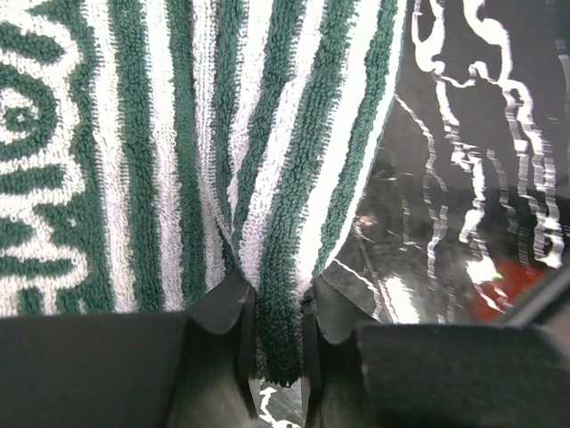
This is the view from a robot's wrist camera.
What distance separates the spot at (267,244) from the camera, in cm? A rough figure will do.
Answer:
I'd say 10 cm.
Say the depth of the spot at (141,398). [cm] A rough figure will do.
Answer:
I'd say 3 cm.
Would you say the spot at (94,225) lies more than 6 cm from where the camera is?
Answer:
Yes.
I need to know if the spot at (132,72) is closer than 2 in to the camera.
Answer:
No.
